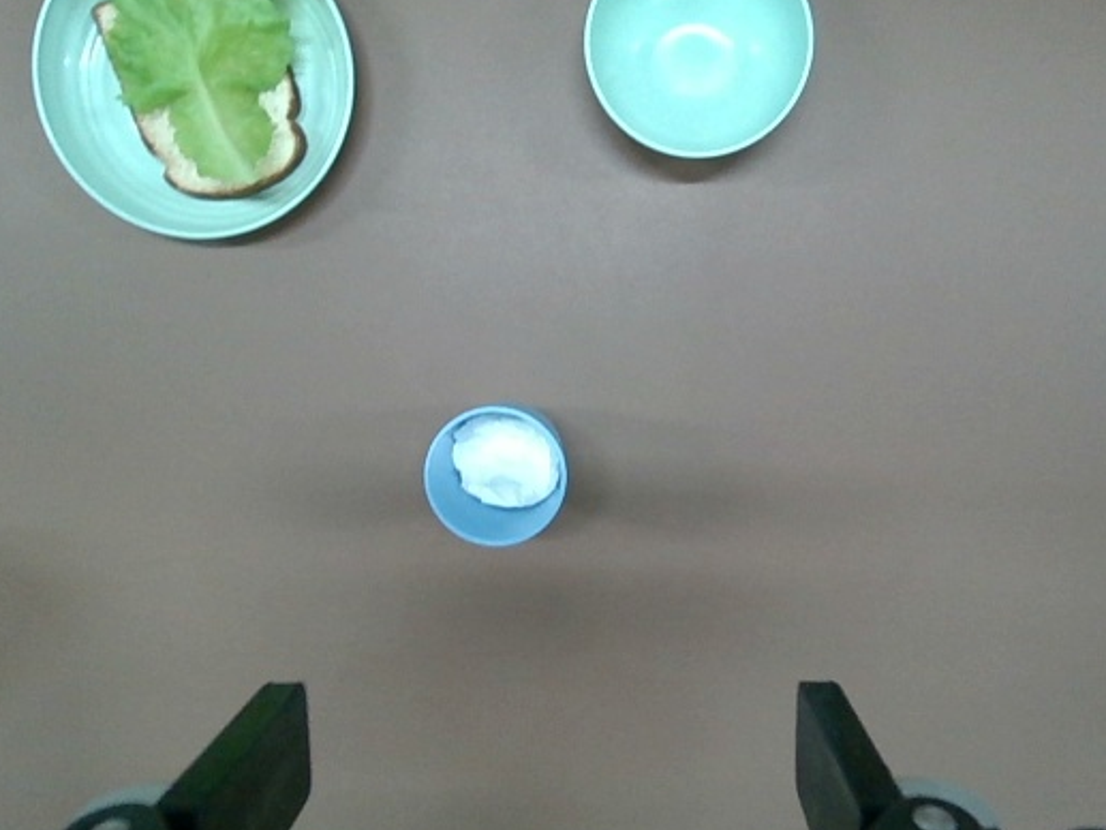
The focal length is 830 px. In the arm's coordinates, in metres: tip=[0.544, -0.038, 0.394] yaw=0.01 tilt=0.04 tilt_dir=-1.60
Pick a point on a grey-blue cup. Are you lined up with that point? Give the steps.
Grey-blue cup: pixel (497, 475)
Going straight down, the gripper lands at: (594, 406)
Offset right in the picture ≈ -0.066 m
Offset up in the picture ≈ -0.045 m
Picture right, in the arm's axes = (cos(yaw), sin(yaw)) = (cos(0.01), sin(0.01)) = (1.000, 0.010)
Picture up, in the arm's axes = (-sin(yaw), cos(yaw)) = (-0.010, 1.000)
Move = offset right × picture right + offset up × picture up = -0.066 × (1.000, 0.010) + (-0.045) × (-0.010, 1.000) = (-0.066, -0.046) m
Target = tip + move = (0.544, -0.038) + (-0.066, -0.046) = (0.478, -0.084) m
Distance to move = √((-0.066)² + (-0.046)²) = 0.080 m
Lined up (within 0.02 m)? 0.080 ≥ 0.02, so no
